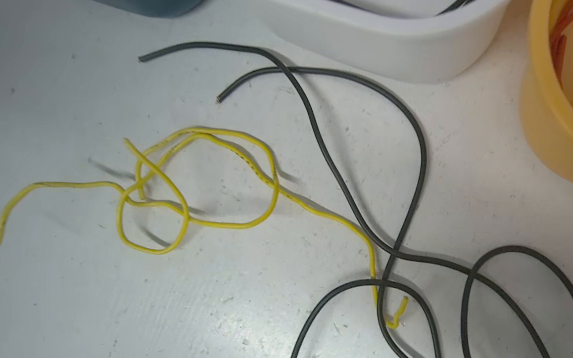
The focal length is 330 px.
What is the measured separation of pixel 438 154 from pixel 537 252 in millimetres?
70

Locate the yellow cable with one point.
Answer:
(203, 218)

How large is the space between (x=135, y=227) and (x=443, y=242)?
19.8cm

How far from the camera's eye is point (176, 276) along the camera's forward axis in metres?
0.228

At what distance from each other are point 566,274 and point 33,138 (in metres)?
0.352

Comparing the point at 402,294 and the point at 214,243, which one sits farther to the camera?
the point at 214,243

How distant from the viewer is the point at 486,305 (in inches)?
5.68

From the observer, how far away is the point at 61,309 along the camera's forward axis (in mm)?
259

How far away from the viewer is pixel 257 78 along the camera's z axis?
0.749 feet

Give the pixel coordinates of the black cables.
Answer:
(419, 161)

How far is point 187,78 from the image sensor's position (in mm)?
249

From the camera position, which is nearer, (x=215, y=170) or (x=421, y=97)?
(x=421, y=97)

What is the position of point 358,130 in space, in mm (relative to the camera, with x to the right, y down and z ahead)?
(44, -26, 195)

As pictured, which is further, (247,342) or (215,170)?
(215,170)

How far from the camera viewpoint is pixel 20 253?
28.2 cm

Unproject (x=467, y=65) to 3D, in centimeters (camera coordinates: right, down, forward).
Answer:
(9.5, -5.7, 16.5)

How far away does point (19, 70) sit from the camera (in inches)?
12.24

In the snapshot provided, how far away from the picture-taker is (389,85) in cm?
19.3

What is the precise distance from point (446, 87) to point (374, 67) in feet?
0.141
